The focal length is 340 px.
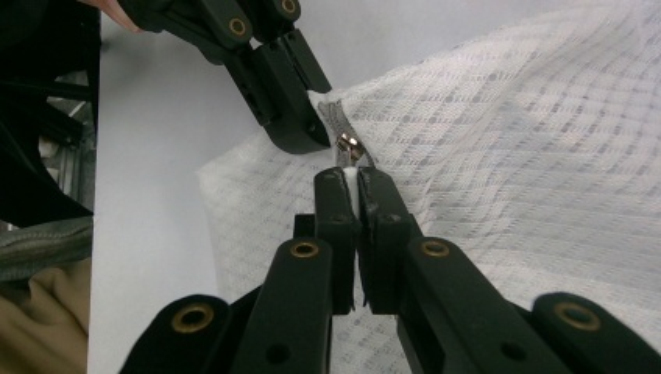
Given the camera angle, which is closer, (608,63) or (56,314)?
(608,63)

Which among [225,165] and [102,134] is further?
[102,134]

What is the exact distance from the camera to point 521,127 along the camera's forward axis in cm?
13.2

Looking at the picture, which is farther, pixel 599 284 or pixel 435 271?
pixel 599 284

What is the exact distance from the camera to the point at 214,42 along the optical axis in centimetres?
10.4

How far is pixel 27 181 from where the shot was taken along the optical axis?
30.7 cm

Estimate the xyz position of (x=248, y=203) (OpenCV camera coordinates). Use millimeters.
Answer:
(-39, 8, 163)

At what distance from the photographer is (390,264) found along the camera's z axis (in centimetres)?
7.6

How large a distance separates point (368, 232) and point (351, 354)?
0.066 m

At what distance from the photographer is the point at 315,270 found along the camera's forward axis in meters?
0.063

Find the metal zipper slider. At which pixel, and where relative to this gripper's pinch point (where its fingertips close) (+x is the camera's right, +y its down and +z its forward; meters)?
(349, 145), offset (-0.003, -0.019, -0.011)

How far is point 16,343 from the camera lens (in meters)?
0.220

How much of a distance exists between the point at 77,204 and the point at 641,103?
17.48 inches

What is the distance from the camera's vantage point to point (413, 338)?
2.70 inches

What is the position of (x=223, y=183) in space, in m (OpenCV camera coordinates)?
(-0.054, -0.002, 0.172)

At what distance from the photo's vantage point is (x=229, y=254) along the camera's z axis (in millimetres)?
155

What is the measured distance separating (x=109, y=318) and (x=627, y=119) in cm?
23.7

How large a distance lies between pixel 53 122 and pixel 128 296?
136.3 centimetres
